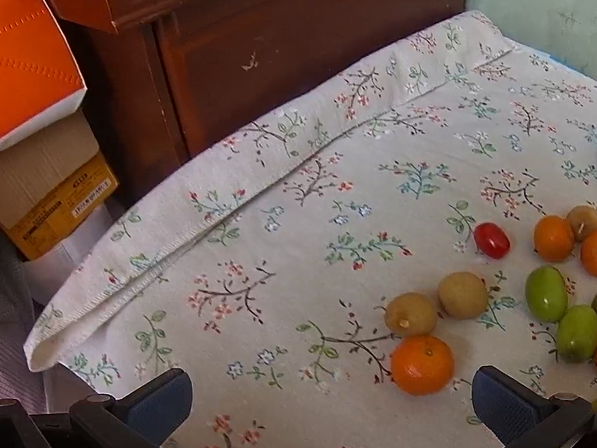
(1) Does the orange at (421, 362) measure less than 1.5 cm from side to side? Return a boolean.
Solution: false
(2) Report the depth value at the orange at (421, 362). Use cm. Round it.
Solution: 22 cm
